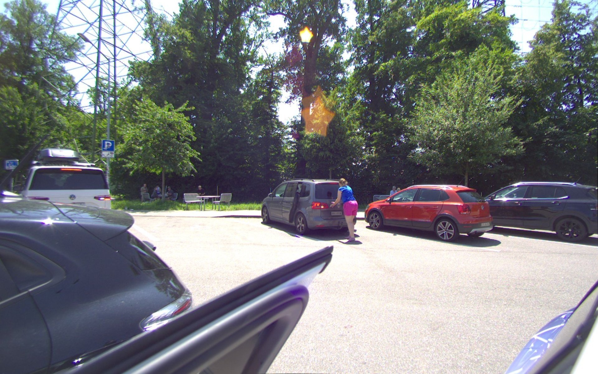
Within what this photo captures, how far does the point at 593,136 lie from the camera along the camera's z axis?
2011 cm

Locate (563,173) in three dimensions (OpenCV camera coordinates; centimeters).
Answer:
(1643, -58, 1893)

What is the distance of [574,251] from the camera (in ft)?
22.6

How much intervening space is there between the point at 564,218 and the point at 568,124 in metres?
15.9

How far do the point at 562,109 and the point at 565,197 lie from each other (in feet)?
56.7

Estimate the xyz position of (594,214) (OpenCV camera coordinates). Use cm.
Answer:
(782, 78, 808)

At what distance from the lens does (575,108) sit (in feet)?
74.3

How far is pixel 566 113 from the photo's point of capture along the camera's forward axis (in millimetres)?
20136

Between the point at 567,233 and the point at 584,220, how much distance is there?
0.51 metres

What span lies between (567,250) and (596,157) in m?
19.3

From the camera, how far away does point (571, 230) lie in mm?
8479

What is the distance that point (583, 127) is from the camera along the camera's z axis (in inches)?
766

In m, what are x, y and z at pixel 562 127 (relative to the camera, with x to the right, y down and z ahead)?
(17.02, -3.40, 19.64)

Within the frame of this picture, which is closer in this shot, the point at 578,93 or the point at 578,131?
the point at 578,131

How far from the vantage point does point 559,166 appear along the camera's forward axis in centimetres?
2049

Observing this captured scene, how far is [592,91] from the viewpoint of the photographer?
2256 cm

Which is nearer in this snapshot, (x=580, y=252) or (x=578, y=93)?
(x=580, y=252)

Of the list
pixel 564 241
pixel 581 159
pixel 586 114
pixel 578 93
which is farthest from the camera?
pixel 578 93

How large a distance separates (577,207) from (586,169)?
15854mm

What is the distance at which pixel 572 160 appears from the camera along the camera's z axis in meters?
19.5

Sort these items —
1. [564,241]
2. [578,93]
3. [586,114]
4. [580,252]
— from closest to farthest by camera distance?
[580,252] < [564,241] < [586,114] < [578,93]

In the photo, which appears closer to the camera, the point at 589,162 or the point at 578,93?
the point at 589,162

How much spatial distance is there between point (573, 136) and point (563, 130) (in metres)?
0.91
